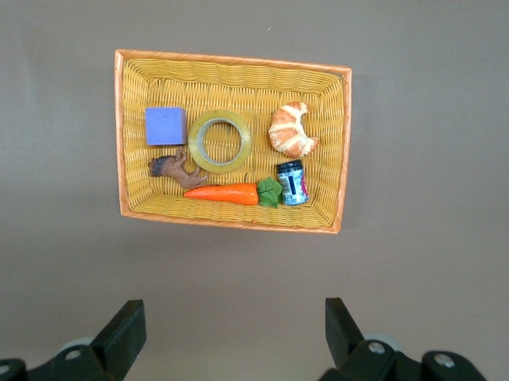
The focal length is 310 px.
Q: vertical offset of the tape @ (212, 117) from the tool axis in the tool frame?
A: 145 mm up
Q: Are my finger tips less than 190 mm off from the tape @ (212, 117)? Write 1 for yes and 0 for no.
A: 0
